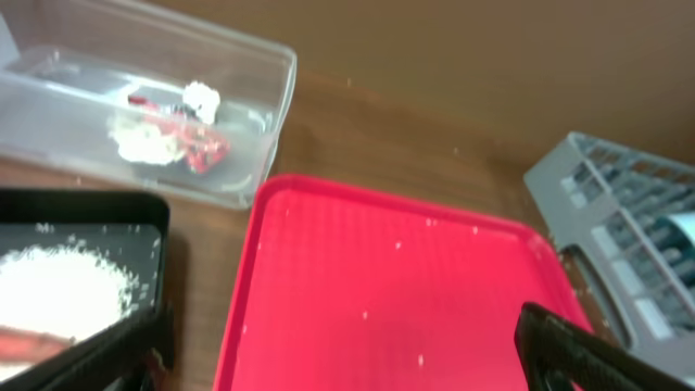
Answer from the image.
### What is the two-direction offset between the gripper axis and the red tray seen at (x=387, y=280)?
right 4.2 centimetres, down 18.0 centimetres

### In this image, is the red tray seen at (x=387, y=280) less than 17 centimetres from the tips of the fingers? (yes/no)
no

